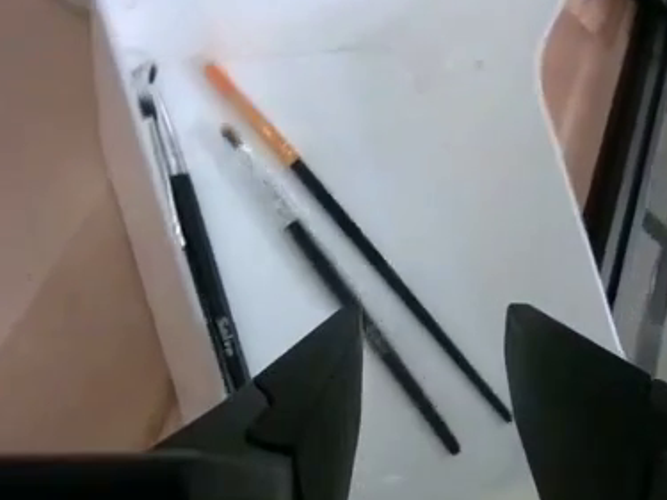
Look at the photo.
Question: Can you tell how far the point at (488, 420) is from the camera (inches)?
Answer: roughly 9.1 in

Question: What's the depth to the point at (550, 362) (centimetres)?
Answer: roughly 8.3 cm

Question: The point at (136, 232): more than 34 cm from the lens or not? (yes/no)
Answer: no

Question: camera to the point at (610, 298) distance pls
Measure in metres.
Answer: roughly 0.254 m

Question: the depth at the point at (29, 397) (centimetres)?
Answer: roughly 16.8 cm

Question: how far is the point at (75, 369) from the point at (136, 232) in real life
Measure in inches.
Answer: roughly 1.7 in

